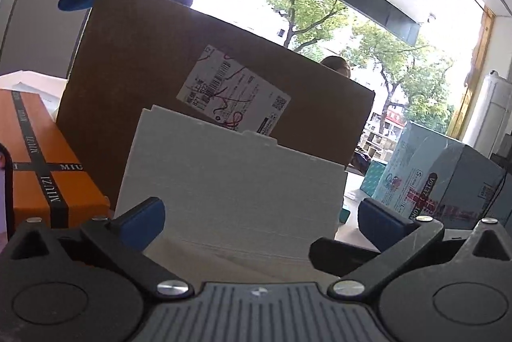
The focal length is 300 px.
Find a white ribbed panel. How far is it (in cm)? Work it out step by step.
Position in the image: (231, 176)
Edges: (217, 249), (249, 131)
Size in the image = sqrt((249 - 217)**2 + (249 - 131)**2) = 122 px
Actual size ~ 10.7 cm
Distance = focal length * actual size / size in the image = 300 * 10.7 / 122 = 26.3 cm
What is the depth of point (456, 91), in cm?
309.1
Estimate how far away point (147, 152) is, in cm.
22.8
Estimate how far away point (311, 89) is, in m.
0.409
